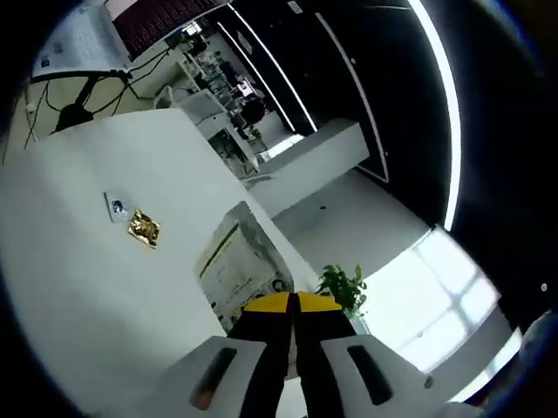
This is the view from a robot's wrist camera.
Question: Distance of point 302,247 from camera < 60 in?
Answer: no

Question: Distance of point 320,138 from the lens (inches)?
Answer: 119.3 in

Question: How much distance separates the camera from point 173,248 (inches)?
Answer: 12.8 in

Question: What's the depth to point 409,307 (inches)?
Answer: 68.1 in

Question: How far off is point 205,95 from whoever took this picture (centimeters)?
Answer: 127.8 cm

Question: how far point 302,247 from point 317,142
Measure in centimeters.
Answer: 189.7 cm

